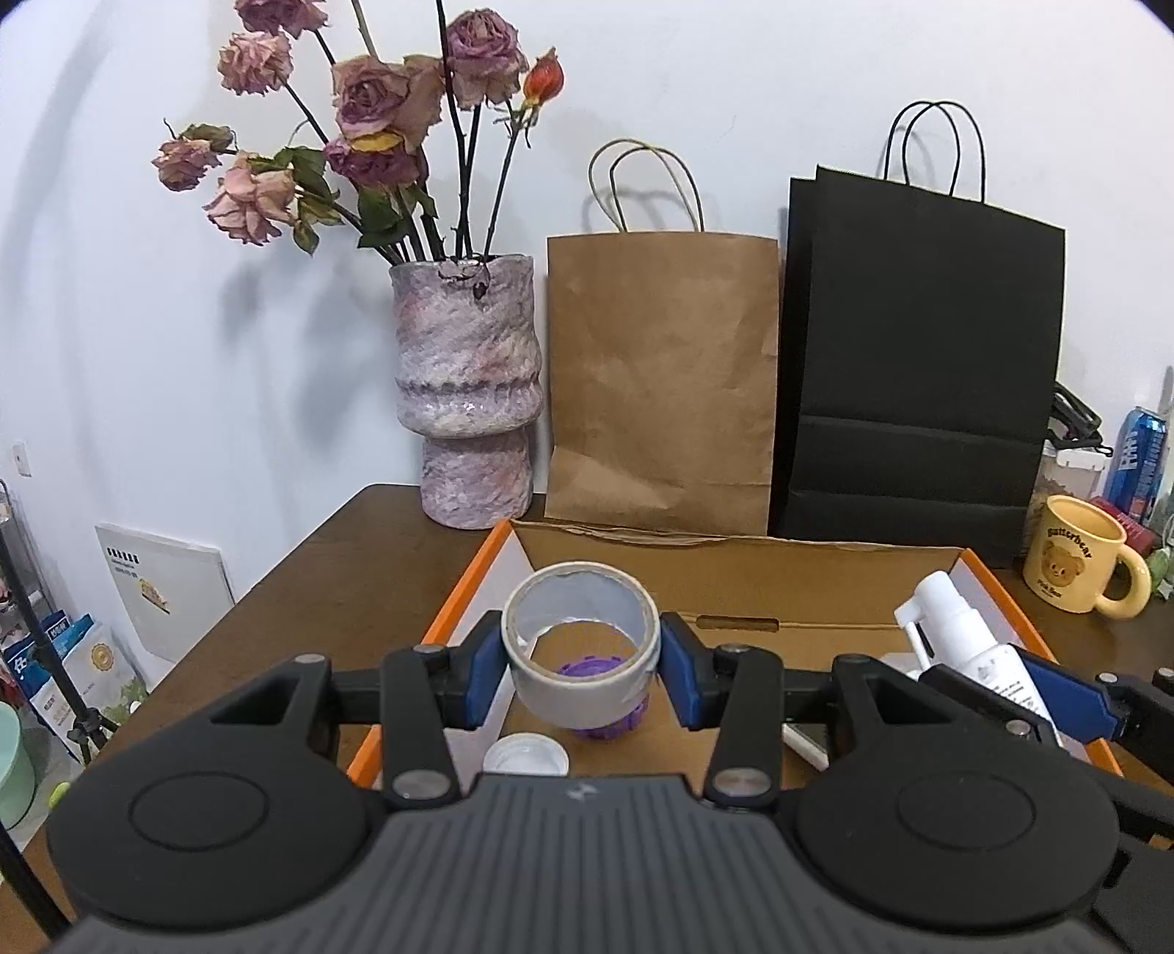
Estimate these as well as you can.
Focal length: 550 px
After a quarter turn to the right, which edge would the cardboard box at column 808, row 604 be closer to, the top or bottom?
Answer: bottom
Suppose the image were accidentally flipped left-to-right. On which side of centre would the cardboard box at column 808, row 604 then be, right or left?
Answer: left
